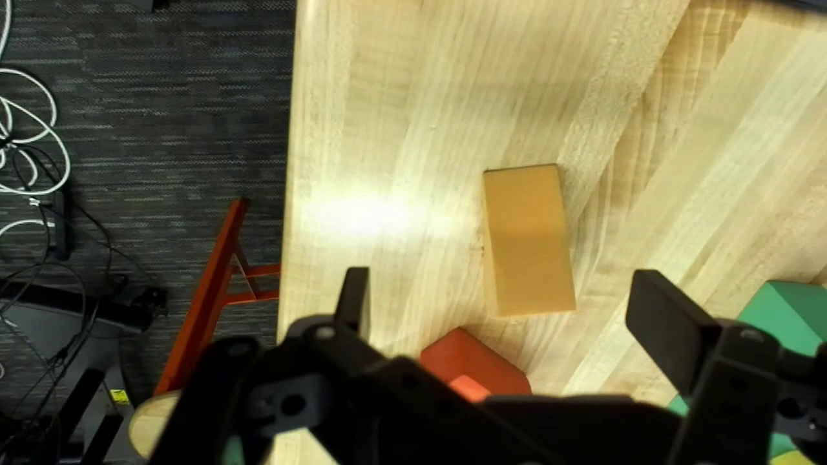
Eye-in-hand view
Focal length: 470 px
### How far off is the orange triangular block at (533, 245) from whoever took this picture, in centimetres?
About 23.2 cm

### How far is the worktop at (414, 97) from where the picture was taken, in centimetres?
About 22.0 cm

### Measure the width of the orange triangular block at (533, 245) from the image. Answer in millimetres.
About 40 mm

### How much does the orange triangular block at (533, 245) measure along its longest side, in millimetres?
About 73 mm

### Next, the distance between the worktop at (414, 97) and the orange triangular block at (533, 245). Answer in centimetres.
About 9.1 cm

